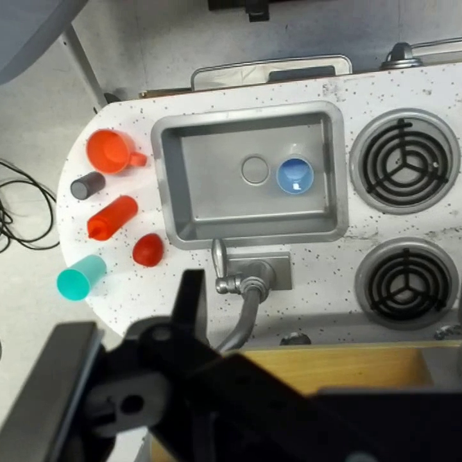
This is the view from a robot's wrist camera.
Reading across the image the way English is read, which one comes earlier, the blue cup near (294, 174) or the red cup near (108, 152)?
=> The red cup
If a scanner bar swept this photo starting at its right side, which would it pass over sooner, the red cup near (108, 152) or the blue cup near (294, 174)?
=> The blue cup
